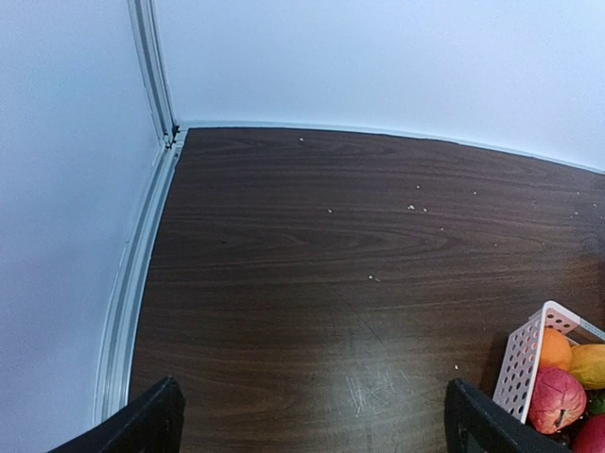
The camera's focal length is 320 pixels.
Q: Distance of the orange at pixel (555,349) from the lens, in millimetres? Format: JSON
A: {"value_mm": 263}
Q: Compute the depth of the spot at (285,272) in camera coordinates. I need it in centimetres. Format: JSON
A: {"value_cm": 37}
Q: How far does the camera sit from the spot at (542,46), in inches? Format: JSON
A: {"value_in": 16}
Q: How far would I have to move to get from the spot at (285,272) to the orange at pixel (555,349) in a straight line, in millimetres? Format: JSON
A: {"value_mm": 330}
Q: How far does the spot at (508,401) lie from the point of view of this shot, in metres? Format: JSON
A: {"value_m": 0.26}
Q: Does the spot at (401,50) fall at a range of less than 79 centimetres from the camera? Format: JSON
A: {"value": true}
